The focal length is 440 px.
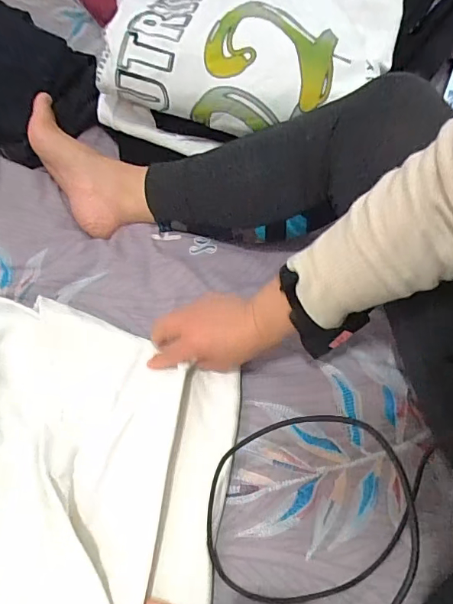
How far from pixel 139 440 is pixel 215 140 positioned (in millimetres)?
387

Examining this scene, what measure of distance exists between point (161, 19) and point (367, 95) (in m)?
0.253

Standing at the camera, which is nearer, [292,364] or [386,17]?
[292,364]

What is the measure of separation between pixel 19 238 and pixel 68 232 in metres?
0.061

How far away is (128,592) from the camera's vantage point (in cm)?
37.4

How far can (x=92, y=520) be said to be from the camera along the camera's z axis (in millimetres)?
410

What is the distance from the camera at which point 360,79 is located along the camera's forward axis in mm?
538

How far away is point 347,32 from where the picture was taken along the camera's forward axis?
1.916 feet

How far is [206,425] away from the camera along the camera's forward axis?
463mm

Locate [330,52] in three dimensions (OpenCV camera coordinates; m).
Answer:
(0.118, -0.273, 0.551)

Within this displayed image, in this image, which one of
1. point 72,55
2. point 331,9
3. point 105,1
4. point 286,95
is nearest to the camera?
point 286,95

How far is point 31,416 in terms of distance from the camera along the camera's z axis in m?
0.461

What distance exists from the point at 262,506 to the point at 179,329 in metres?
0.203

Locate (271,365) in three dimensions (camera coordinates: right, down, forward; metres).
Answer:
(0.053, 0.079, 0.503)

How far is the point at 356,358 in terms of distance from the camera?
50.1 cm

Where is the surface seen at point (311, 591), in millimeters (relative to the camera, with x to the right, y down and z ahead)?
(83, 283, 385)

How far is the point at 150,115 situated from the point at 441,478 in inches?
21.83

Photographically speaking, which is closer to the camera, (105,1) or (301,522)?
(301,522)

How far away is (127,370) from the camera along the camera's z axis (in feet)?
1.603

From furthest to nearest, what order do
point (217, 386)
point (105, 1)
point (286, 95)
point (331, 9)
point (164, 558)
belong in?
point (105, 1) → point (331, 9) → point (286, 95) → point (217, 386) → point (164, 558)

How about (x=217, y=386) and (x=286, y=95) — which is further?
(x=286, y=95)

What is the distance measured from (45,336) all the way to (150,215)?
0.213 m

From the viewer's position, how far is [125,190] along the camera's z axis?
1.966 feet
